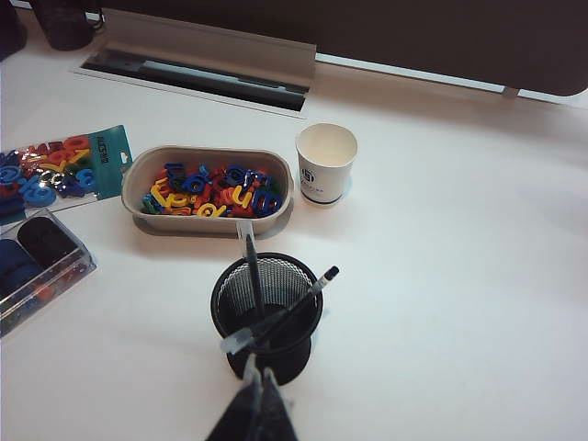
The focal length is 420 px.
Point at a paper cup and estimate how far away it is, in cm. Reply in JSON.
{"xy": [325, 146], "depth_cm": 49.9}
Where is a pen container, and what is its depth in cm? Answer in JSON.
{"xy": [287, 279], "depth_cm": 37.9}
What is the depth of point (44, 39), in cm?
73.2
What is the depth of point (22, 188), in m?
0.509
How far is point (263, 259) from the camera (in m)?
0.367
